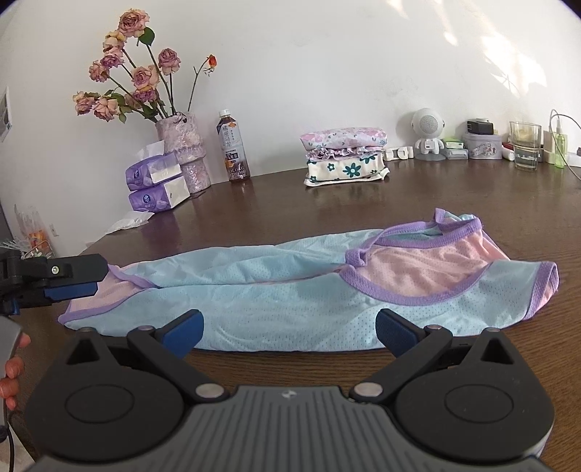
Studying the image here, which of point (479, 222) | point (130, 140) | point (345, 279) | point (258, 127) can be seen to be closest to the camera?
point (345, 279)

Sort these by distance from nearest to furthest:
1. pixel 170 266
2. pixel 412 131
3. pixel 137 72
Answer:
1. pixel 170 266
2. pixel 137 72
3. pixel 412 131

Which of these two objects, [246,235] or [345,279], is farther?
[246,235]

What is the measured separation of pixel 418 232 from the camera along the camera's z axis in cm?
27.7

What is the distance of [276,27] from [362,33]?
9.16 inches

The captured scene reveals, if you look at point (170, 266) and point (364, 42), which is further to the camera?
point (364, 42)

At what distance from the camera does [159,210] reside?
2.077 ft

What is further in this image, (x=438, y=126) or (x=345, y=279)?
(x=438, y=126)

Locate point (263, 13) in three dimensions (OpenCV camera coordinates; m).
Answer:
(-0.076, -0.648, 0.548)

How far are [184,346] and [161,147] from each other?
25.46 inches

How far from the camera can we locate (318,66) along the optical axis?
605 millimetres

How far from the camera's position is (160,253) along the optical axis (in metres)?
0.391

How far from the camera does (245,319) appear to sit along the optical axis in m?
0.208

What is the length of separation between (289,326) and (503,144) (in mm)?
740

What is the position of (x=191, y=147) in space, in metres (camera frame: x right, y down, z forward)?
(-0.281, -0.278, 0.699)

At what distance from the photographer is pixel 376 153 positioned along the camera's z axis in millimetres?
486

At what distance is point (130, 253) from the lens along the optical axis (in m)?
0.431

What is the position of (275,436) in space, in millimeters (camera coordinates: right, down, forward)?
(-3, 36, 41)

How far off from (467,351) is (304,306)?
154mm

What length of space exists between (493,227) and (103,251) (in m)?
0.686

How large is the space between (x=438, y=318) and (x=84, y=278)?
0.239 meters

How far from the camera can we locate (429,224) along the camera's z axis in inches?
10.86

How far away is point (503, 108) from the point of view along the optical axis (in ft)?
1.680
